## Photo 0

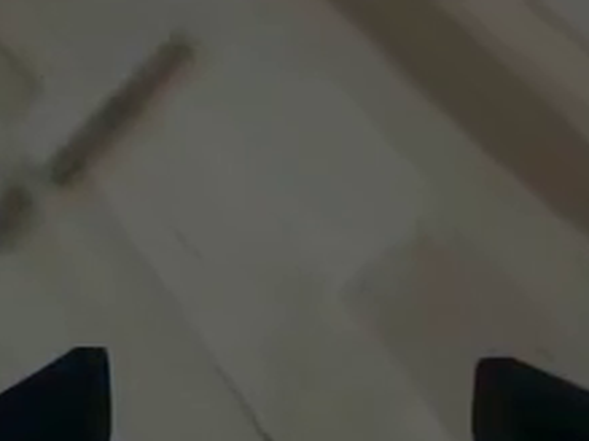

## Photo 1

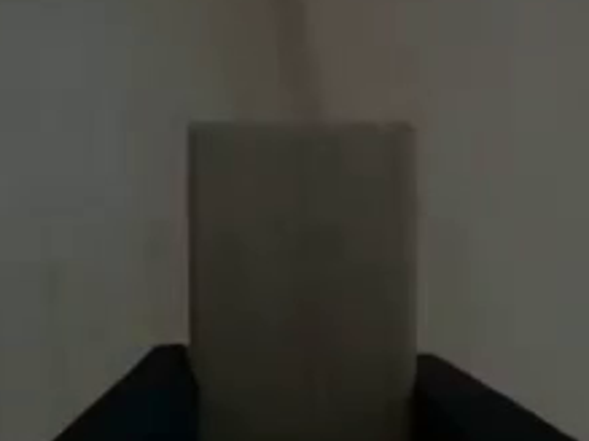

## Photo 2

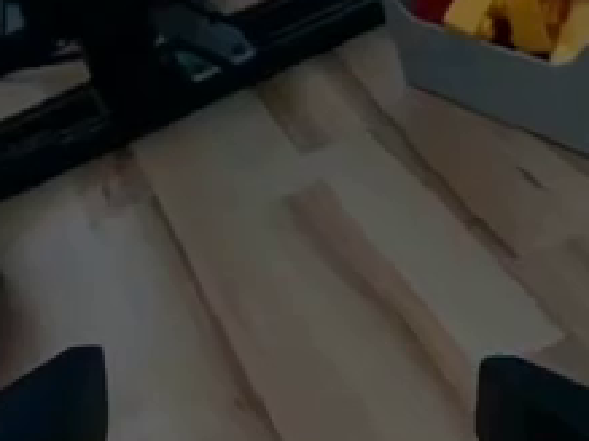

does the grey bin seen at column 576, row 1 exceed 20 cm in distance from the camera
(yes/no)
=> Yes
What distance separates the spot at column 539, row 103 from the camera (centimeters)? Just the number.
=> 48.6
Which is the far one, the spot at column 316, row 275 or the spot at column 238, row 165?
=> spot at column 238, row 165
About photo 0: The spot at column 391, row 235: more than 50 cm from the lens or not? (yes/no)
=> No
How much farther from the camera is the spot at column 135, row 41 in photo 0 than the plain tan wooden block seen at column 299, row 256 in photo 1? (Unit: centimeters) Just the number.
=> 24.8
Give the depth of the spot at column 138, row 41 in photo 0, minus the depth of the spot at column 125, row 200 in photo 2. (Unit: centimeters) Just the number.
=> -22.3
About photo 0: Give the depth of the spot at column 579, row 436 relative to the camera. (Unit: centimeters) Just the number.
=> 8.3
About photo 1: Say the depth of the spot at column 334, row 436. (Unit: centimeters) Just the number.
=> 9.5
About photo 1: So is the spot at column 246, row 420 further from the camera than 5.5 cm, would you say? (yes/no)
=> Yes
